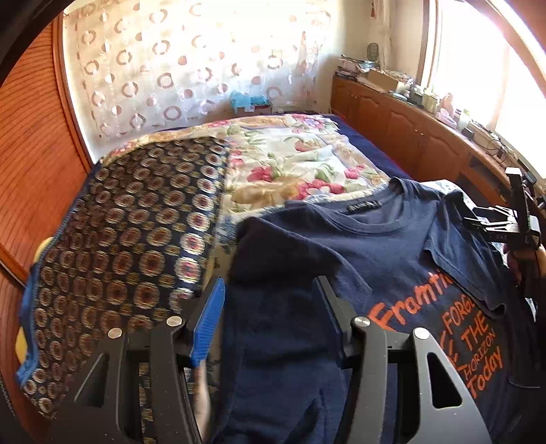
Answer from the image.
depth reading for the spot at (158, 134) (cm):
97.2
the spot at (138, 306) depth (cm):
9.5
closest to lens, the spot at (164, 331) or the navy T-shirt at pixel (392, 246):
spot at (164, 331)
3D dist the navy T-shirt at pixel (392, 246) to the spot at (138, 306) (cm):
24.2
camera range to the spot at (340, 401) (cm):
11.5
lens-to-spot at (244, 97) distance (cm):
148.8
